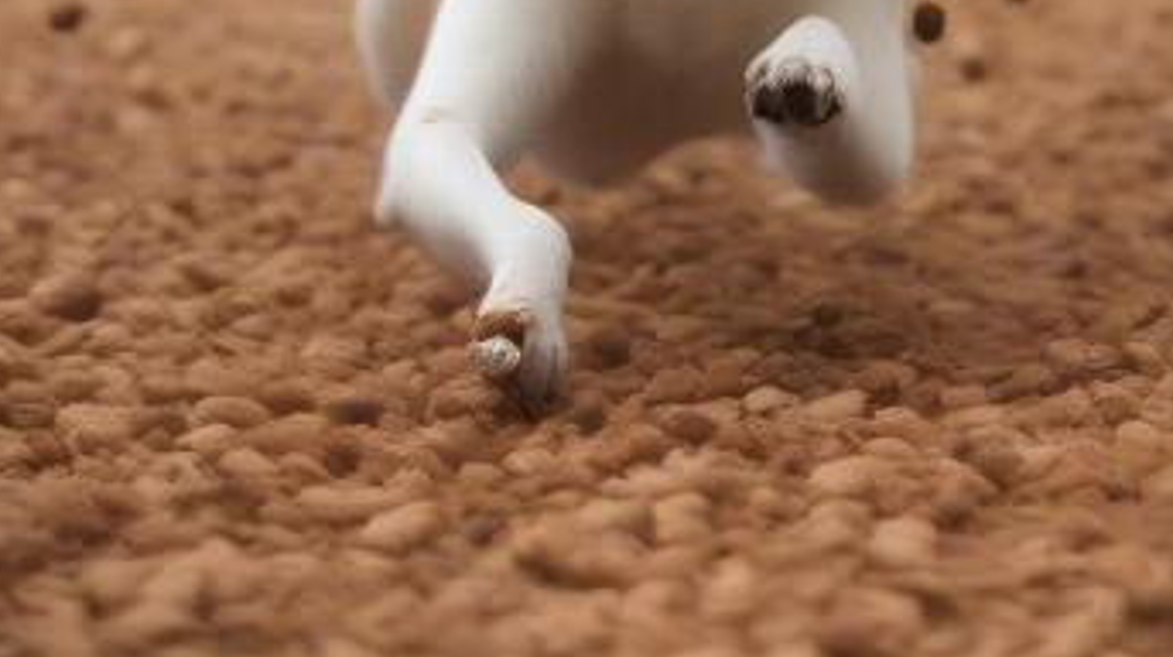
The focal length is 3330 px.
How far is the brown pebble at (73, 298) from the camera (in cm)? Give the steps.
Endpoints: (31, 297), (106, 297)
Actual size ≈ 10.9 cm
Apparent size = 106 - 31 = 75 px
Distance from the camera = focal length × actual size / apparent size = 3330 × 10.9 / 75 = 484.0 cm
